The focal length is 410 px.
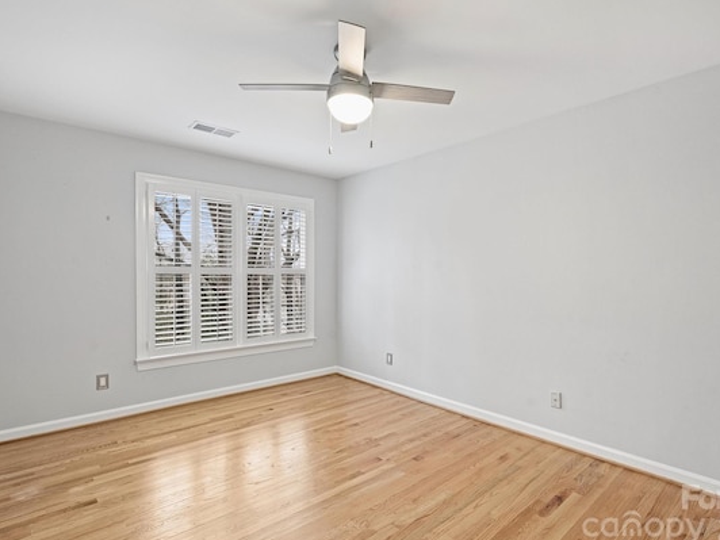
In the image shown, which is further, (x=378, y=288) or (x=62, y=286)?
(x=378, y=288)

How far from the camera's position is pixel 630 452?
8.61ft

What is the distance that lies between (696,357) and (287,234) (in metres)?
3.99

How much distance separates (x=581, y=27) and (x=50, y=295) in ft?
13.7

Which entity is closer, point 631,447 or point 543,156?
point 631,447

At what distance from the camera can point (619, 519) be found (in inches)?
81.7

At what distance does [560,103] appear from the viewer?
2.88m

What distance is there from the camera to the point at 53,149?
3.52 metres

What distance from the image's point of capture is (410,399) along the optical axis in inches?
164

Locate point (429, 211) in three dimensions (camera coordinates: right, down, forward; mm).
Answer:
(717, -589, 4096)

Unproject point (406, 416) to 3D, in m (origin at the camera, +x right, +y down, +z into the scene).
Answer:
(0.44, 1.34, 3.70)

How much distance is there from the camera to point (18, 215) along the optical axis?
3380mm

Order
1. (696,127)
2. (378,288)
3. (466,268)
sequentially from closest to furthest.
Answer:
(696,127), (466,268), (378,288)

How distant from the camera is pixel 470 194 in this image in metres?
3.71

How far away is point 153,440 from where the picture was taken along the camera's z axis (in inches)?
129

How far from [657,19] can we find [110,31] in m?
2.74

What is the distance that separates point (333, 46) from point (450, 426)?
2.96 meters

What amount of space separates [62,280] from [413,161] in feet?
11.0

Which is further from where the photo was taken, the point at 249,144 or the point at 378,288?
the point at 378,288

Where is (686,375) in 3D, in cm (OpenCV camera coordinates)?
(204, 66, 239)

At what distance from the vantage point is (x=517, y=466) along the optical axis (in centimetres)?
269

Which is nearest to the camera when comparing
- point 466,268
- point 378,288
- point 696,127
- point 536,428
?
point 696,127

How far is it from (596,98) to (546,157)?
0.52 meters
